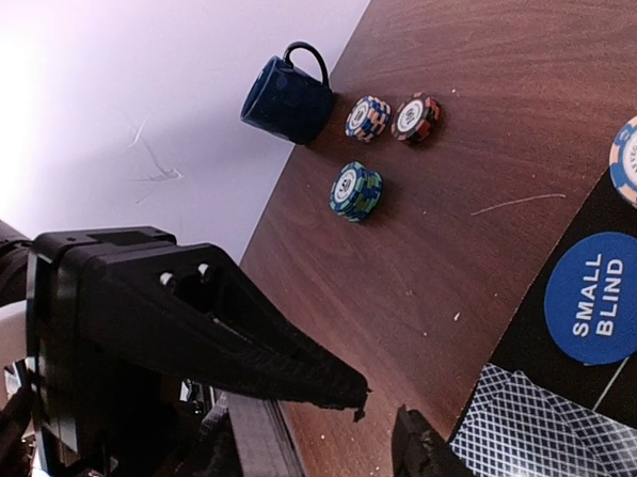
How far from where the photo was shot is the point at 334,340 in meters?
0.250

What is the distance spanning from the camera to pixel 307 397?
0.088 m

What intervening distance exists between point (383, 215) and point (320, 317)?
9.2 centimetres

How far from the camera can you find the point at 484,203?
17.4cm

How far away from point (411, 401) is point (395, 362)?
0.026 metres

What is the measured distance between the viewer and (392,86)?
301 mm

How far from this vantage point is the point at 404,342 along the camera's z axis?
7.50 inches

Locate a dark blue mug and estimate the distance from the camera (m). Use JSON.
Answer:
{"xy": [286, 97], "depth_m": 0.380}

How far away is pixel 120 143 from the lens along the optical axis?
0.467 metres

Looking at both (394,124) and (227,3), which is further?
(227,3)

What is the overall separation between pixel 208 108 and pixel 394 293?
40.4 cm

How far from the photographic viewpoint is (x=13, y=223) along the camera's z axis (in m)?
0.455

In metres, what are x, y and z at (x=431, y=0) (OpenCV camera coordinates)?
(0.111, -0.232, 0.289)

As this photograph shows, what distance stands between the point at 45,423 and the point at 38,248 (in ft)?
0.192

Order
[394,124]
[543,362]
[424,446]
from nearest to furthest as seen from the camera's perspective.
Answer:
[424,446] < [543,362] < [394,124]

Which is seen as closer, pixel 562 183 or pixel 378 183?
pixel 562 183

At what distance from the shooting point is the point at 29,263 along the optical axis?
80 mm

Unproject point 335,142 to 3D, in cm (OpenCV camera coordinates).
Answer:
(1.8, -9.9, 36.6)
